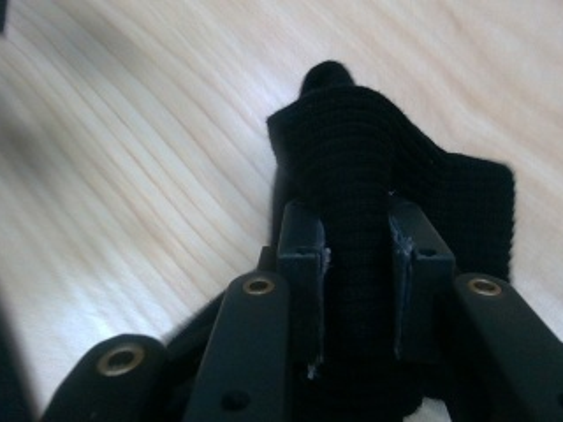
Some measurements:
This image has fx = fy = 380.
**does the small black knit cloth located at <379, 166> sit closer to the lens than the spot at <535, 65> does**
Yes

**Which of the spot at <29, 145> and the spot at <333, 305> is at the front, depth-wise?**
The spot at <333, 305>

**Need the farther of the spot at <182, 27> and the spot at <322, 403> from the camera.**
The spot at <182, 27>

